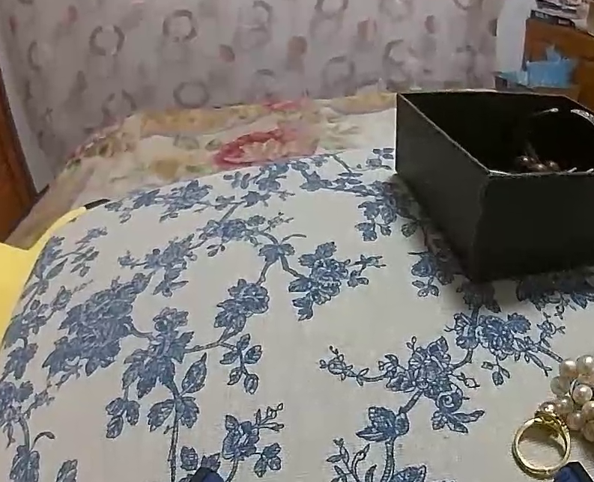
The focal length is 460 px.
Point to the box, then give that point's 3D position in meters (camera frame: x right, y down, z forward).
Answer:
(541, 190), at (0.102, -0.026, 0.177)

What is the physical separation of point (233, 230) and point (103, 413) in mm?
132

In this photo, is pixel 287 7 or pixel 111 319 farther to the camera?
pixel 287 7

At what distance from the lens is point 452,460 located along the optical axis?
0.433 feet

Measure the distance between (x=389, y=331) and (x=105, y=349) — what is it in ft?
0.429

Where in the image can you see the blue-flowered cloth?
(317, 362)

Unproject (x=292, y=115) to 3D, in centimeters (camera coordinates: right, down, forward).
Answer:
(-2.3, -36.4, 130.6)

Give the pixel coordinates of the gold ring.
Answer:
(541,442)

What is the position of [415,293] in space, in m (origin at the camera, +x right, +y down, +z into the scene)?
(0.054, 0.024, 0.204)

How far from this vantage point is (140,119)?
1301mm

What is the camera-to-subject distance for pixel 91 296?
239 mm

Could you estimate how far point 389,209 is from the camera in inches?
10.54

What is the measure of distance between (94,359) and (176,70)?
1.965m

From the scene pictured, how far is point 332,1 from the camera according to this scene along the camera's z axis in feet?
6.082

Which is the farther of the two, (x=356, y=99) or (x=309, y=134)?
(x=356, y=99)

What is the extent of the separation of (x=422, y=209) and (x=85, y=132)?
6.878 feet

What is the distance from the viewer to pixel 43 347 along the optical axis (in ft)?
0.687

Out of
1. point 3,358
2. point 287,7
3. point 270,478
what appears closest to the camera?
point 270,478

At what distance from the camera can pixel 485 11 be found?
6.177 feet

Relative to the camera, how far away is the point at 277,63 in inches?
77.98
